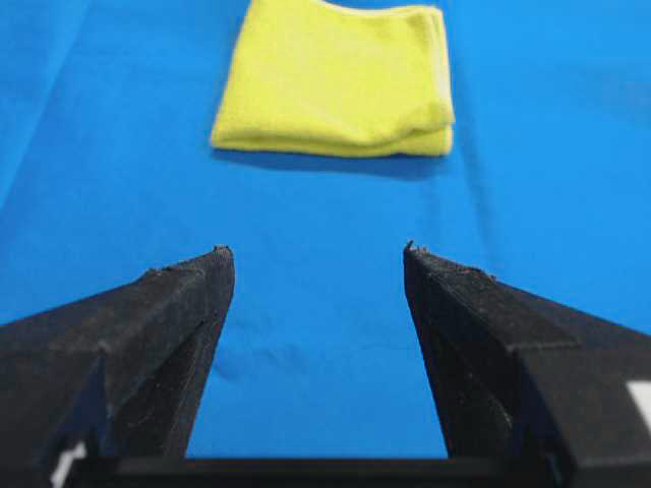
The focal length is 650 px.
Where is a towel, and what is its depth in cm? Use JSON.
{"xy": [333, 80], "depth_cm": 41.9}
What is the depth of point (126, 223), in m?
0.38
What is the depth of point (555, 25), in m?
0.47
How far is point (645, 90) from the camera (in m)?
0.42
